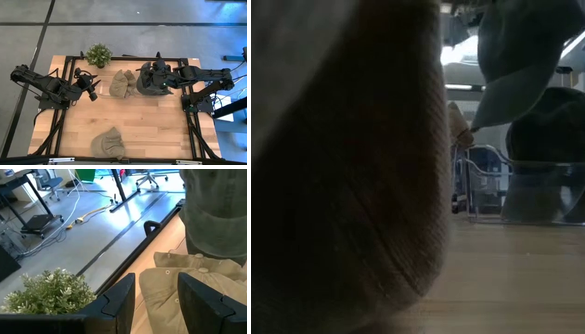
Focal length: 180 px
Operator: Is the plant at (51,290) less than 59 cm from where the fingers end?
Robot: Yes.
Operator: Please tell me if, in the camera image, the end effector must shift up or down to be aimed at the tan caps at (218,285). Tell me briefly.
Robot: The answer is down.
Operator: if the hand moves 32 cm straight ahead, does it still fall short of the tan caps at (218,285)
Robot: No.
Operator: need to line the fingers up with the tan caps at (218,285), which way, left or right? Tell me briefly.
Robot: Should be right.
